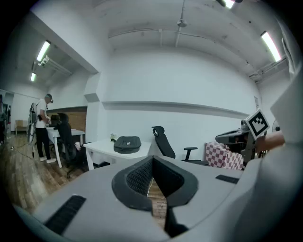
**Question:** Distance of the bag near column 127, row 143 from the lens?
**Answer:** 2.8 feet

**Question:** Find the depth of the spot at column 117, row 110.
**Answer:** 4.7 feet

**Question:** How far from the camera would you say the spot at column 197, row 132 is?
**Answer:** 4.3 feet

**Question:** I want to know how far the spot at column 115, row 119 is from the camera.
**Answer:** 4.7 feet

